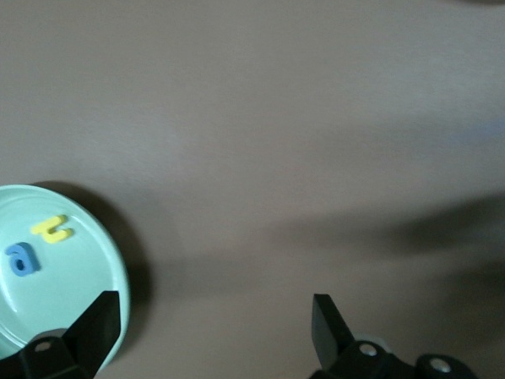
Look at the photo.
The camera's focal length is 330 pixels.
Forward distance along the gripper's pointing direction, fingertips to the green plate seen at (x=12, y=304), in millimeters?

165 millimeters more.

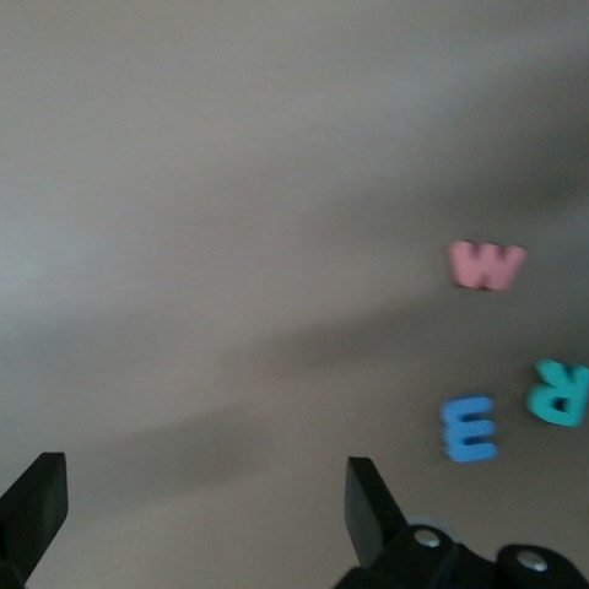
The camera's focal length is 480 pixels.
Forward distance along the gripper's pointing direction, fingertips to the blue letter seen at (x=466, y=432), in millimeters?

100 millimeters more.

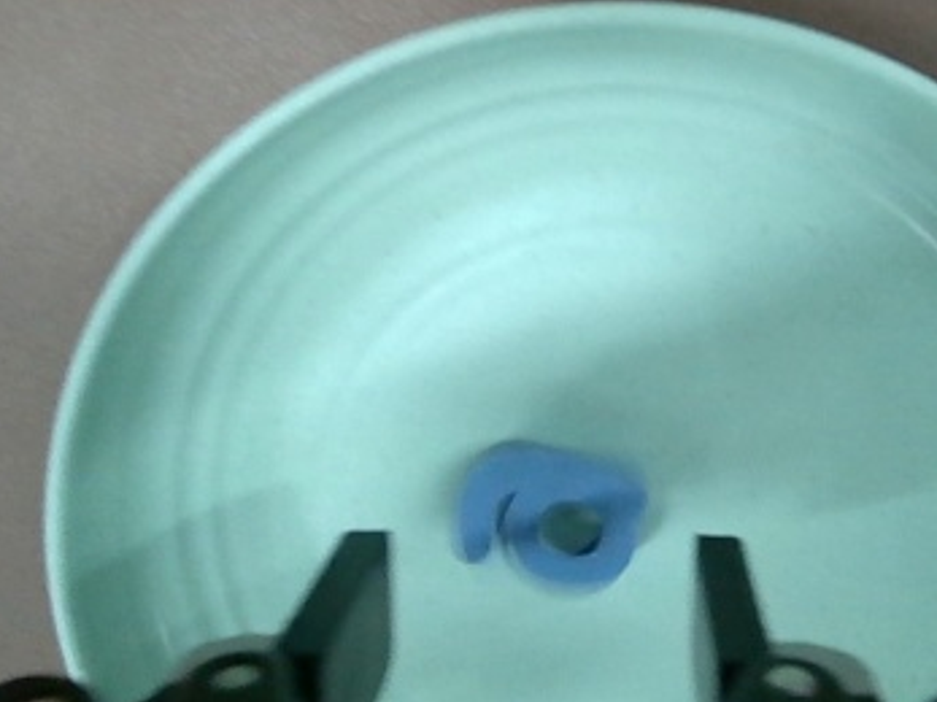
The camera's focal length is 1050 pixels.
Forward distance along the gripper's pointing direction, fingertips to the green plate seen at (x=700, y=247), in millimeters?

26 millimeters more.

